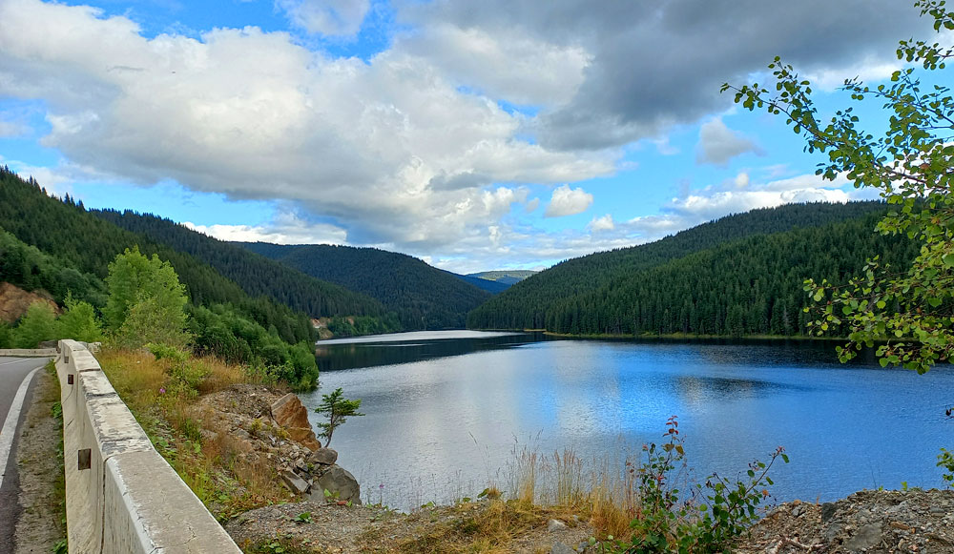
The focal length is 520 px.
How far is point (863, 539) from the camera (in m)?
4.578
